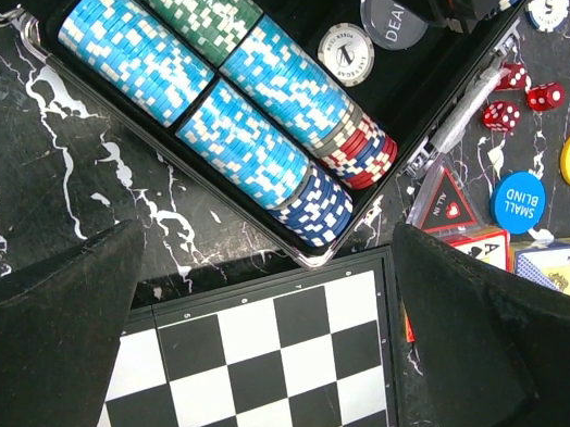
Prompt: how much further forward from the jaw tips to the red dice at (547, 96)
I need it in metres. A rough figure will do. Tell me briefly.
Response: 0.17 meters more.

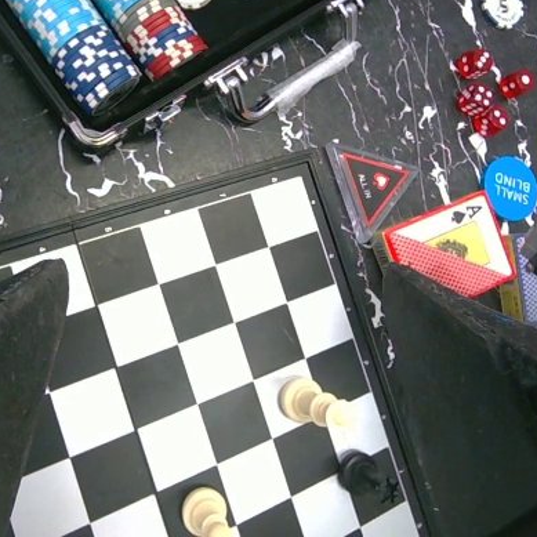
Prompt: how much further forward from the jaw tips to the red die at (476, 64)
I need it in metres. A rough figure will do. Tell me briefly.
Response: 0.26 meters more.

